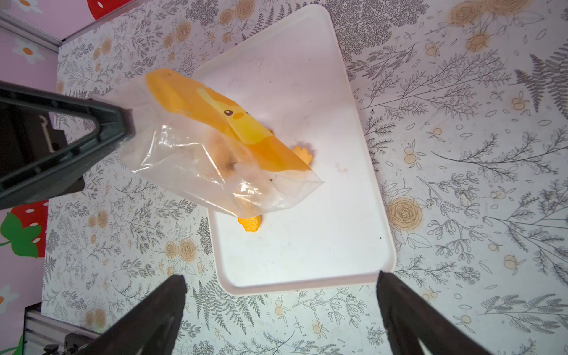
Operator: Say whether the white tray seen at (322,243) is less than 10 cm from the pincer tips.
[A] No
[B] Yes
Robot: A
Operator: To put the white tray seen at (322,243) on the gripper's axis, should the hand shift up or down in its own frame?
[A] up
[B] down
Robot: B
